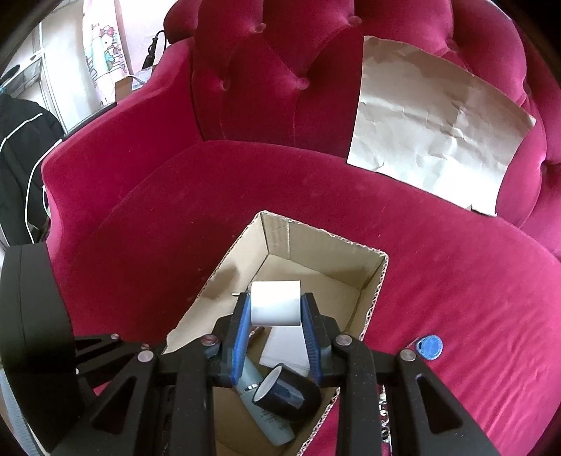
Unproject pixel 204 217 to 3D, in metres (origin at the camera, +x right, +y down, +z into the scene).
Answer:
(-0.105, -0.038, 0.300)

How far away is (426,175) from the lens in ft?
0.949

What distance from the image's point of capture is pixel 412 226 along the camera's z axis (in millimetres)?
251

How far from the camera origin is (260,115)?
1.311ft

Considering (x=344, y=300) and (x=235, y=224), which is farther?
(x=235, y=224)

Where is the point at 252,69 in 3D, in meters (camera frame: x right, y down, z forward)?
(-0.050, -0.355, 0.333)

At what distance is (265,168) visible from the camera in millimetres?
360

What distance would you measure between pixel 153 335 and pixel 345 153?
0.414 m

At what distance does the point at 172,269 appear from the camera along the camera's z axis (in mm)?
250

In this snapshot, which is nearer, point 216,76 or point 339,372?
point 339,372

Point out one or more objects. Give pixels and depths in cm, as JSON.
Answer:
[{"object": "open cardboard box", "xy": [281, 232], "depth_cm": 20.7}, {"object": "white plug charger", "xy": [276, 303], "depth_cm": 11.9}, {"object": "crumpled white paper sheet", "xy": [431, 140], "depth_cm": 25.9}, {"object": "pale blue bottle", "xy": [270, 424], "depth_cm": 12.2}, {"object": "small blue cap", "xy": [430, 346], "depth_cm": 16.1}]

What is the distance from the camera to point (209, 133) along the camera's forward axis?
1.611 ft

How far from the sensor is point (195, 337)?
158 mm

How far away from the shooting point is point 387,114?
0.271 metres

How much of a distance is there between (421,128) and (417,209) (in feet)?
0.465

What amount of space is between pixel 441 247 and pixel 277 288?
0.243 metres

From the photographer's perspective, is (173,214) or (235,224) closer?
(235,224)

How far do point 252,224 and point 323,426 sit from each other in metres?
0.197
